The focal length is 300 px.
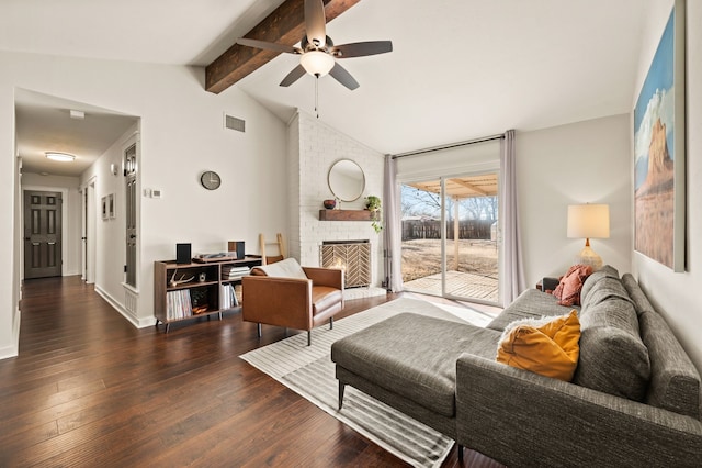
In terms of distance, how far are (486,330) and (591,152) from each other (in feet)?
9.29

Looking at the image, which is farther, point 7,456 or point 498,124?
point 498,124

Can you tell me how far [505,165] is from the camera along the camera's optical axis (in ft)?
13.2

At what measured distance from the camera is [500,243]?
424 centimetres

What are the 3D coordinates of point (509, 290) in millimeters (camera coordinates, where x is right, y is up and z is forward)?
(2124, -757, 4012)

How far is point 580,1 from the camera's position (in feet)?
7.22

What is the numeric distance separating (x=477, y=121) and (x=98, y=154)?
19.9ft

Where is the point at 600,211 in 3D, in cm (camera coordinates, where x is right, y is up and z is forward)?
(258, 23, 309)

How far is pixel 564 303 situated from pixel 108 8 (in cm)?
463

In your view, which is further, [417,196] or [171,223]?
[417,196]

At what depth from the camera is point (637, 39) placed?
238 centimetres

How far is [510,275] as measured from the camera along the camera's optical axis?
13.1ft

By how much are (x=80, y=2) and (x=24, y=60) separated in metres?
1.02

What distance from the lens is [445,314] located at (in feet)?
12.8

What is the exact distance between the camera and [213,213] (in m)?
4.06

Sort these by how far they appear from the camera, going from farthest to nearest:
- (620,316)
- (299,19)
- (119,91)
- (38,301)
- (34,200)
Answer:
1. (34,200)
2. (38,301)
3. (119,91)
4. (299,19)
5. (620,316)

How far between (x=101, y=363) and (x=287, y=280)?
5.50 feet

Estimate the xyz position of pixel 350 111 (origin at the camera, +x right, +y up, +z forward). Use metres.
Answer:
(-0.01, 1.74, 4.25)

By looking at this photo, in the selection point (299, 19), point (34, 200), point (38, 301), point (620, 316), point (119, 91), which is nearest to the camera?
point (620, 316)

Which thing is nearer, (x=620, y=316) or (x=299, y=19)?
(x=620, y=316)

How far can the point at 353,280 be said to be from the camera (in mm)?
5023

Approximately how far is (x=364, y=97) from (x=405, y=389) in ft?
11.4

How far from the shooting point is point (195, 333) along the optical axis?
10.6 ft
